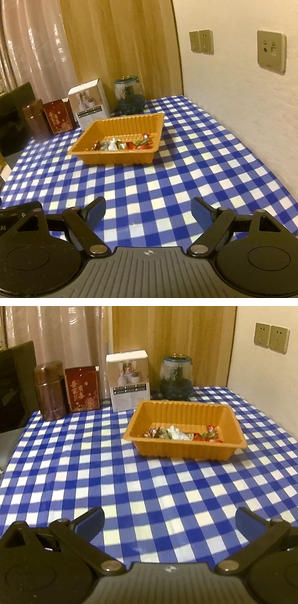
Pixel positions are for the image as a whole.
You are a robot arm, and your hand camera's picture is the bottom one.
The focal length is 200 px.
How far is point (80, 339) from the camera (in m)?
1.199
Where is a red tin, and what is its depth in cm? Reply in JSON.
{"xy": [81, 390], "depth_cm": 60.2}
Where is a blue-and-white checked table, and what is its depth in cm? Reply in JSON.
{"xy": [148, 483], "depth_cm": 41.8}
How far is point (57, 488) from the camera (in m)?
0.384
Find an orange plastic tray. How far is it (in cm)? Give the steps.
Position in the image: (186, 451)
Edge pixels: (127, 426), (244, 434)
Span in pixels = √((244 − 127)² + (434 − 426)²) = 117 px
Actual span ≈ 27.7 cm
Depth = focal length × actual span ÷ span in pixels = 200 × 27.7 ÷ 117 = 47.4 cm
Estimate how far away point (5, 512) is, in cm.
31.0
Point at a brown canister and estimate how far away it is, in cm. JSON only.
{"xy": [51, 390], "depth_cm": 54.9}
